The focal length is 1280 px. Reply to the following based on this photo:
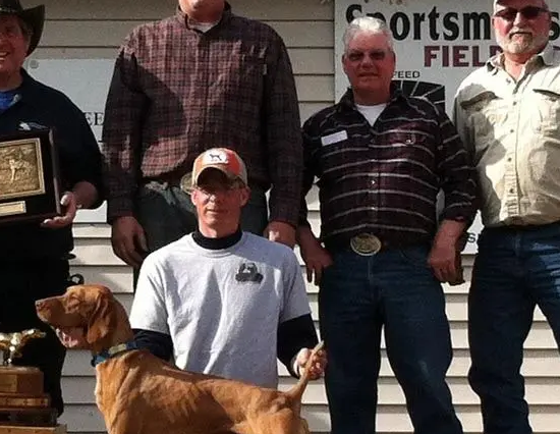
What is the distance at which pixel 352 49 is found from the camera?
15.8 feet

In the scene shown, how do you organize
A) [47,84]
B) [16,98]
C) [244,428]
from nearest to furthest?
[244,428] → [16,98] → [47,84]

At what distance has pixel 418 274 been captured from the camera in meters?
4.76

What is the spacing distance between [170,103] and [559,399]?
3.14m

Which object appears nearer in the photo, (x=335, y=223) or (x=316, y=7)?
(x=335, y=223)

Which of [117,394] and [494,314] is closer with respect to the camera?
[117,394]

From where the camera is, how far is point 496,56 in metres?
5.05

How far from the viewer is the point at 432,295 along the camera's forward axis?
477cm

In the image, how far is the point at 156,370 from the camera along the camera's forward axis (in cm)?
416

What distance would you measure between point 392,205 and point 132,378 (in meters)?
1.22

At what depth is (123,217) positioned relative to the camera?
464 centimetres

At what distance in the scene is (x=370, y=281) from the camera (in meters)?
4.75

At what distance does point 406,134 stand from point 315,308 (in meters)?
2.03

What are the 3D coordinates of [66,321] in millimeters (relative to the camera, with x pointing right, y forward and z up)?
(-695, 4118, -340)

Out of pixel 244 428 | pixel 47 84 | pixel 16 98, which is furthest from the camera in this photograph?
pixel 47 84

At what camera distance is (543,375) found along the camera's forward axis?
6.80m

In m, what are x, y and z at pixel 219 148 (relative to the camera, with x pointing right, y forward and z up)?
(-0.21, 4.49, 0.24)

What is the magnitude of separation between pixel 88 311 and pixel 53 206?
63 centimetres

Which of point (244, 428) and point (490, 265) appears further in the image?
point (490, 265)

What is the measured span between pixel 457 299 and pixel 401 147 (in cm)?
218

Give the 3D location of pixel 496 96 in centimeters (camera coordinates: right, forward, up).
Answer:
(83, 497, 46)

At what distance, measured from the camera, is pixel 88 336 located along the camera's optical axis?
4.12 meters

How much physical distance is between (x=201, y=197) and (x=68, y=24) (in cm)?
277
